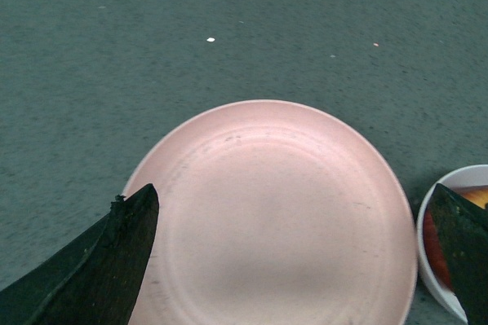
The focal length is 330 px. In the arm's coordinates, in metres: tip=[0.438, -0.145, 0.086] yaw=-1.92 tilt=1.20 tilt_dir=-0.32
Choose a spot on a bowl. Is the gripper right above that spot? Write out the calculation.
Bowl: at (477, 174)
Spot straight below the gripper: (283, 310)
Gap right in the image: about 0.150 m
Gap up in the image: about 0.084 m
Image right, in the arm's axes = (cos(yaw), sin(yaw)) = (cos(-1.92), sin(-1.92)) = (-0.342, -0.940)
Image up, in the arm's axes = (-sin(yaw), cos(yaw)) = (0.940, -0.342)
Move = gap right * image right + gap up * image up = 0.150 * (-0.342, -0.940) + 0.084 * (0.940, -0.342) = (0.028, -0.170) m
Goal = tip + move = (0.438, -0.145) + (0.028, -0.170) = (0.466, -0.315) m
Length of the move = sqrt(0.028^2 + (-0.170)^2) = 0.172 m
Lined up (within 0.02 m)? 0.172 >= 0.02, so no
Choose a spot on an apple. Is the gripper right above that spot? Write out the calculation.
Apple: at (479, 195)
Spot straight below the gripper: (283, 310)
Gap right in the image: about 0.129 m
Gap up in the image: about 0.054 m
Image right, in the arm's axes = (cos(yaw), sin(yaw)) = (cos(-1.92), sin(-1.92)) = (-0.342, -0.940)
Image up, in the arm's axes = (-sin(yaw), cos(yaw)) = (0.940, -0.342)
Move = gap right * image right + gap up * image up = 0.129 * (-0.342, -0.940) + 0.054 * (0.940, -0.342) = (0.007, -0.140) m
Goal = tip + move = (0.438, -0.145) + (0.007, -0.140) = (0.445, -0.285) m
Length of the move = sqrt(0.007^2 + (-0.140)^2) = 0.140 m
Lined up (within 0.02 m)? 0.140 >= 0.02, so no
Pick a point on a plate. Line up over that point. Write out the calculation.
Plate: at (286, 230)
Spot straight below the gripper: (283, 310)
Gap right in the image: about 0.003 m
Gap up in the image: about 0.058 m
Image right, in the arm's axes = (cos(yaw), sin(yaw)) = (cos(-1.92), sin(-1.92)) = (-0.342, -0.940)
Image up, in the arm's axes = (-sin(yaw), cos(yaw)) = (0.940, -0.342)
Move = gap right * image right + gap up * image up = 0.003 * (-0.342, -0.940) + 0.058 * (0.940, -0.342) = (0.053, -0.023) m
Goal = tip + move = (0.438, -0.145) + (0.053, -0.023) = (0.491, -0.168) m
Length of the move = sqrt(0.053^2 + (-0.023)^2) = 0.058 m
Already lined up (within 0.02 m)? 0.058 >= 0.02, so no
